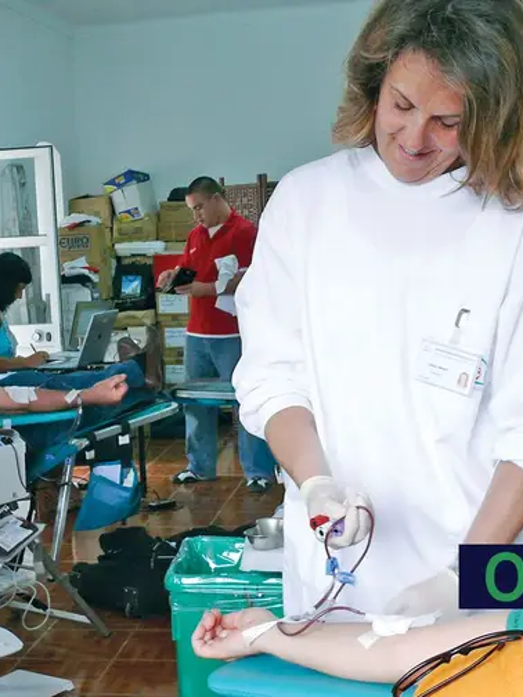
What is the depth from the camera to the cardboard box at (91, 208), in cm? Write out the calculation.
Edges: (69, 200), (114, 216)
Real size across the line of sight ~ 37.2 cm
Size in the image = sqrt((114 - 69)**2 + (216 - 200)**2) = 48 px
Focal length ~ 1010 px
Depth = focal length * real size / size in the image = 1010 * 37.2 / 48 = 782.8 cm
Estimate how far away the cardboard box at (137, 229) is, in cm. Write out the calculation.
Edges: (113, 229), (157, 227)
Real size across the line of sight ~ 34.0 cm
Size in the image = sqrt((157 - 113)**2 + (229 - 227)**2) = 44 px
Depth = focal length * real size / size in the image = 1010 * 34.0 / 44 = 780.5 cm
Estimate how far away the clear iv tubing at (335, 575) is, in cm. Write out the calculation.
Edges: (311, 514), (298, 635)
Real size across the line of sight ~ 16.1 cm
Size in the image = sqrt((311 - 298)**2 + (635 - 514)**2) = 122 px
Depth = focal length * real size / size in the image = 1010 * 16.1 / 122 = 133.3 cm
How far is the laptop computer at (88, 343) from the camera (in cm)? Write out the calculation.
Edges: (116, 309), (57, 370)
Real size across the line of sight ~ 40.3 cm
Size in the image = sqrt((116 - 57)**2 + (370 - 309)**2) = 85 px
Depth = focal length * real size / size in the image = 1010 * 40.3 / 85 = 478.9 cm
